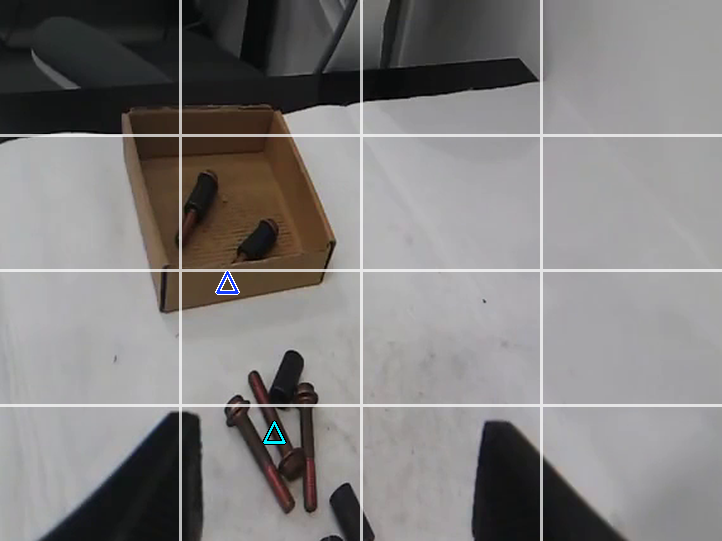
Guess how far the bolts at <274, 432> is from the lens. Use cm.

38.7

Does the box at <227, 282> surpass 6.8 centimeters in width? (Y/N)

Y

